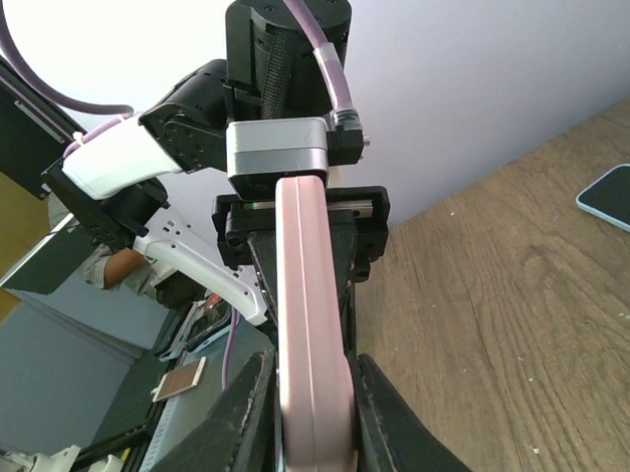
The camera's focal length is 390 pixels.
Order the spot at pixel (219, 215) and the spot at pixel (342, 163) by distance to the camera: which is closest?
Answer: spot at pixel (342, 163)
What is the depth value of the spot at pixel (362, 404), in inches? Leave out the unit.
Answer: 3.0
Give me the range from the camera to the spot at pixel (561, 38). Answer in inches. Leave out the unit.
Answer: 23.9
Out of the spot at pixel (128, 450) and the spot at pixel (341, 445), which one is the farther away?
Answer: spot at pixel (128, 450)
The spot at pixel (367, 380) — depth, in inches? Leave out the unit.
Answer: 3.1
how far apart the spot at pixel (367, 380) and the spot at pixel (219, 215)
Answer in inches. Leave out the unit.
Answer: 6.2
